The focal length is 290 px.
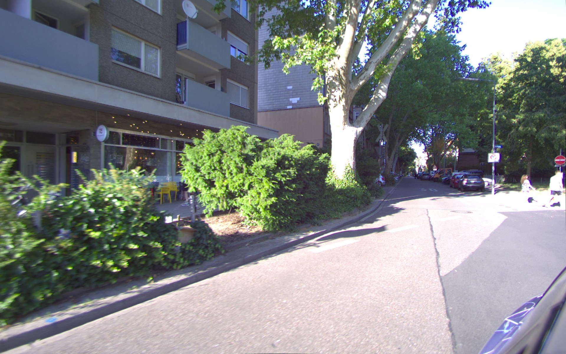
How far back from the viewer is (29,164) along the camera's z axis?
37.1 ft

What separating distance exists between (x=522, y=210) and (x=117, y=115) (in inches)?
644

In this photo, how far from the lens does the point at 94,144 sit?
10682mm

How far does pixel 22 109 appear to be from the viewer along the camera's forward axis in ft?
29.3

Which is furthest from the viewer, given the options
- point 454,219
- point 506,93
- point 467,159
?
point 467,159

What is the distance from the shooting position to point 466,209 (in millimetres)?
11725

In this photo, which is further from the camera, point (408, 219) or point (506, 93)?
point (506, 93)

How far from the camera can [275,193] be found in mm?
6730

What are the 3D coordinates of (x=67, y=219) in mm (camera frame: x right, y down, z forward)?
(-2432, 504, 3361)

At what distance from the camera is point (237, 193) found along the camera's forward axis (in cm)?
680

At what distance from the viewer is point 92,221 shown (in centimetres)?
359

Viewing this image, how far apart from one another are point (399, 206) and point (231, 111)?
1067 cm

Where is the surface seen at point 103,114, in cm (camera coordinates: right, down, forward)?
(-663, -213, 1105)

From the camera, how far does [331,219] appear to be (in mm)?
8658

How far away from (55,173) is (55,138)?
1.40 metres

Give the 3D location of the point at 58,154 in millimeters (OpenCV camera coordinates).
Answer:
(-9115, -750, 12103)

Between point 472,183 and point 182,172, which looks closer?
point 182,172

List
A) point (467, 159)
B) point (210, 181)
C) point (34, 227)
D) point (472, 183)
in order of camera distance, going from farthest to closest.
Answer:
point (467, 159), point (472, 183), point (210, 181), point (34, 227)

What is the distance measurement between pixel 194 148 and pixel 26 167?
351 inches

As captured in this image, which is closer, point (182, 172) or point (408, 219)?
point (182, 172)

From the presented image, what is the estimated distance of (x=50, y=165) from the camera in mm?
11900

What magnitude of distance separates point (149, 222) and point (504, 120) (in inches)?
1067

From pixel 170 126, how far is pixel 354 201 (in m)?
8.90
